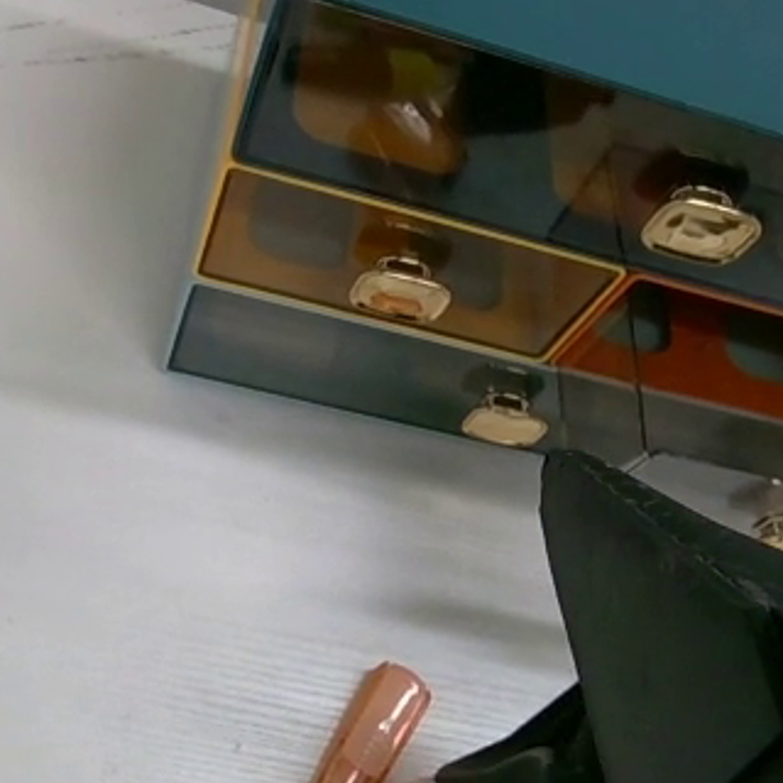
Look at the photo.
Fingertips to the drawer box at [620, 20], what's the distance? 246 mm
